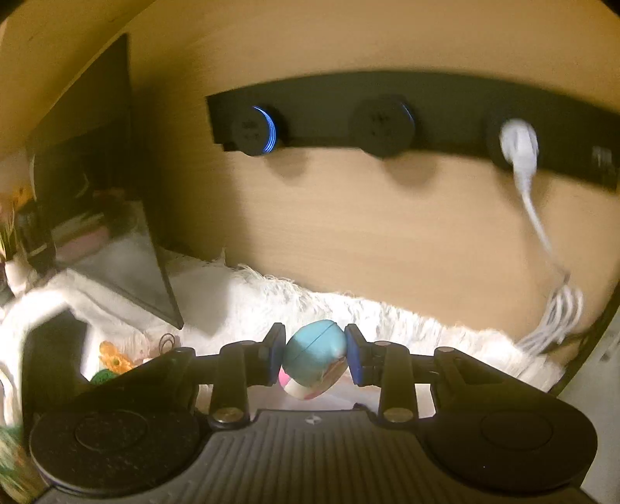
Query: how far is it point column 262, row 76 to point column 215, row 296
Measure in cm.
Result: It comes to 33.7 cm.
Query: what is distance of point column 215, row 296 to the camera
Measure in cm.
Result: About 45.5 cm.
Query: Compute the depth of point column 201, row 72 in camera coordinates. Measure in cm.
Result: I'd estimate 31.3 cm.
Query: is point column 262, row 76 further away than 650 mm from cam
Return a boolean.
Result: false
